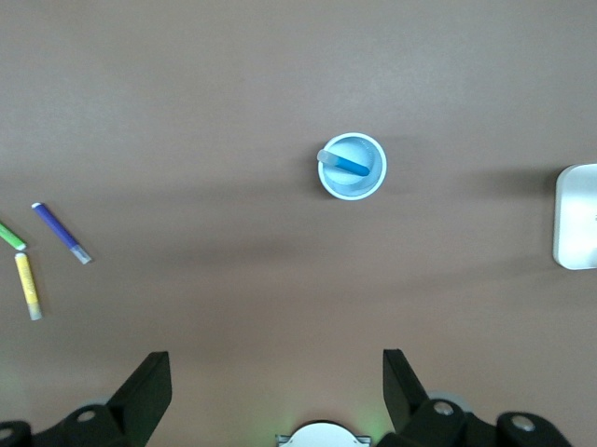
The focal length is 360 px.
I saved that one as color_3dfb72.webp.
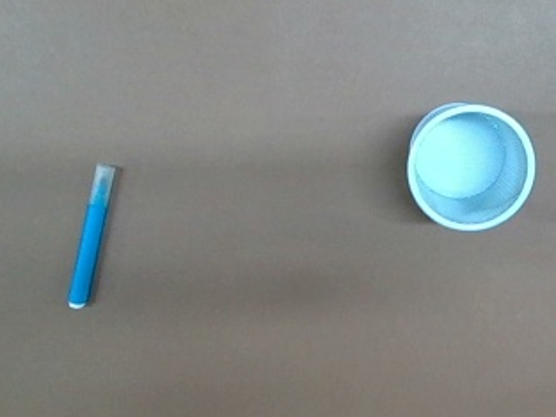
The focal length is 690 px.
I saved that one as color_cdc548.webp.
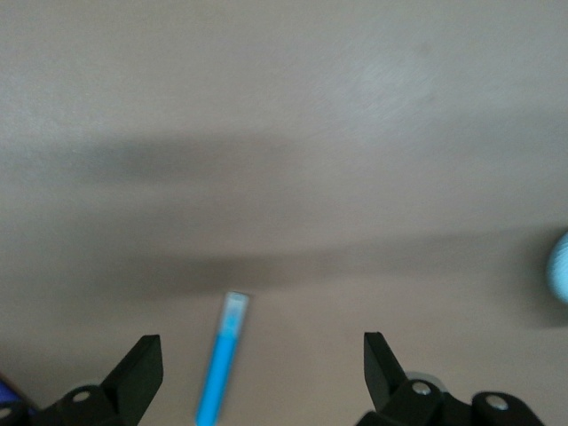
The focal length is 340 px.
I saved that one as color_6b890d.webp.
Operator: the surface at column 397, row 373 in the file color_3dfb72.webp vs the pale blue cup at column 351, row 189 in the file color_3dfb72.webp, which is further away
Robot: the pale blue cup at column 351, row 189 in the file color_3dfb72.webp
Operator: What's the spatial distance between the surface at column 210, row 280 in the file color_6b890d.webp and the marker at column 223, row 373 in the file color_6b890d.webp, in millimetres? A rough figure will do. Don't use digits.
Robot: seventy-seven millimetres
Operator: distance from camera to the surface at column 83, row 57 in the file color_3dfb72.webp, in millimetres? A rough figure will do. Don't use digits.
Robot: five hundred sixty-one millimetres
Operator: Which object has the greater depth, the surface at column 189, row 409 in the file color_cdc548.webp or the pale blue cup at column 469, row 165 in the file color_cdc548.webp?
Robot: the surface at column 189, row 409 in the file color_cdc548.webp
